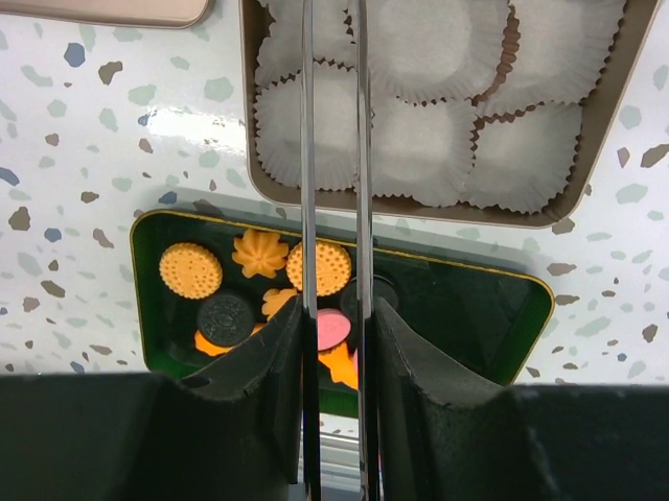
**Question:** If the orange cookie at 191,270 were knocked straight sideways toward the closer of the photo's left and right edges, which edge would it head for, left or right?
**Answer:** Left

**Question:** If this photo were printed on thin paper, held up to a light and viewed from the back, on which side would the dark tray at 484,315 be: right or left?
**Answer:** Left

